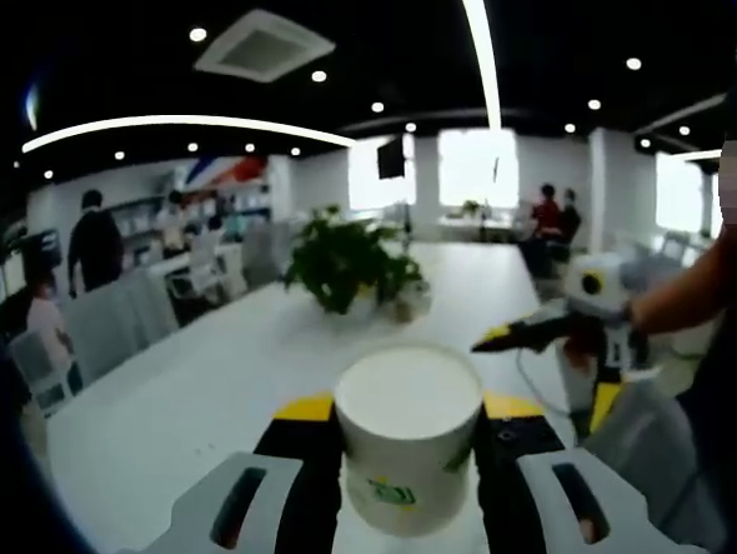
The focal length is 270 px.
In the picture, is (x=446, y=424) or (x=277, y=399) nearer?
(x=446, y=424)

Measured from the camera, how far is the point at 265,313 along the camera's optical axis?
0.929 m

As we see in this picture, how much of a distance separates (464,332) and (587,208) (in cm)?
530.7

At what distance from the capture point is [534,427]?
0.062 metres

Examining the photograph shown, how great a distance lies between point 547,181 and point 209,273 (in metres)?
5.687

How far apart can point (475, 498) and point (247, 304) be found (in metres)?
1.032

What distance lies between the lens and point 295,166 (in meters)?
6.468

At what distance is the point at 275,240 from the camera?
6.834ft

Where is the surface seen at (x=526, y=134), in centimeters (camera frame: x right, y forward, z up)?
(303.9, 405.0, 289.0)

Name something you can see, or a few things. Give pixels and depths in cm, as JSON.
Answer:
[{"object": "potted plant", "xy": [349, 265], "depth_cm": 66.2}, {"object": "white paper cup", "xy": [407, 450], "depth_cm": 6.7}, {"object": "long white table", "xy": [224, 375], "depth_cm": 56.5}]

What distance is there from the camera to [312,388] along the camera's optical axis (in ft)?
1.703

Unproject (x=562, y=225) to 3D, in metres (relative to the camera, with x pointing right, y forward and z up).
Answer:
(2.103, 2.311, 0.584)

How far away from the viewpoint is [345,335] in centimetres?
73.3

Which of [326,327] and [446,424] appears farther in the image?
[326,327]

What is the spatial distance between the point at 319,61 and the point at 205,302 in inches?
119.39

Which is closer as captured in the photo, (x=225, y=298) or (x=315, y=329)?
(x=315, y=329)

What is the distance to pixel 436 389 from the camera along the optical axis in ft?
0.263

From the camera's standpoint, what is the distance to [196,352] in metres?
0.675
